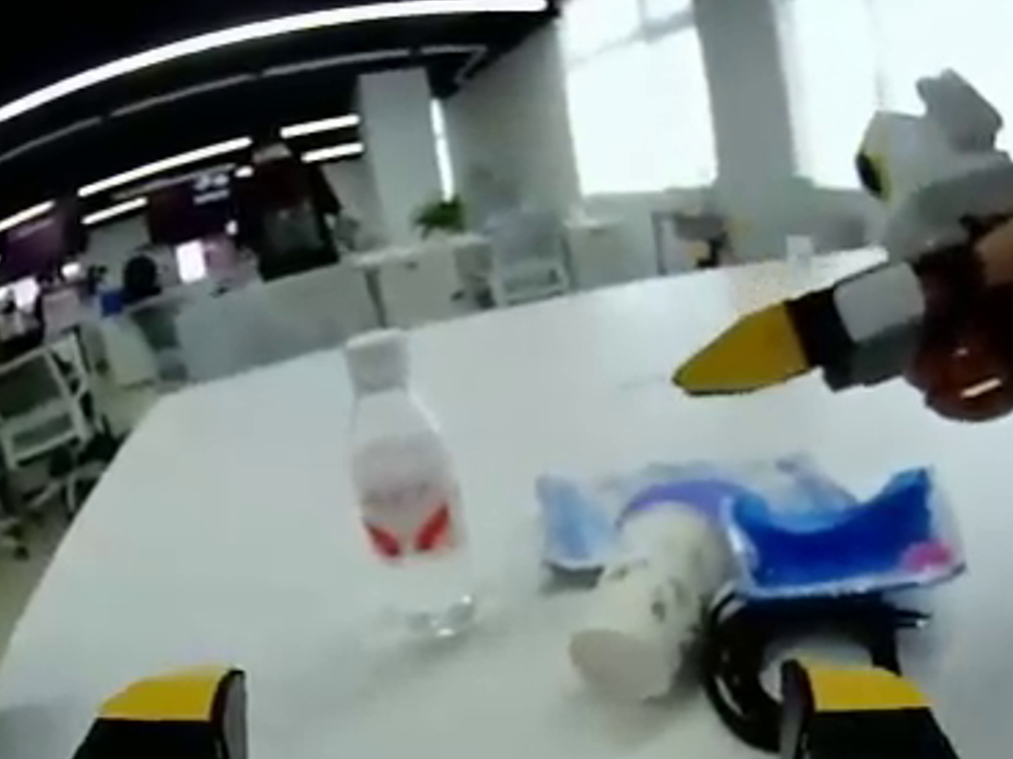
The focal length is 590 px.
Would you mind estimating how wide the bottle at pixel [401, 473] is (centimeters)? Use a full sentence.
The physical width of the bottle at pixel [401, 473] comes out to 5.1 cm.
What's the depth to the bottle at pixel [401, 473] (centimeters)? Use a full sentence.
The estimated depth of the bottle at pixel [401, 473] from the camera is 28.9 cm.
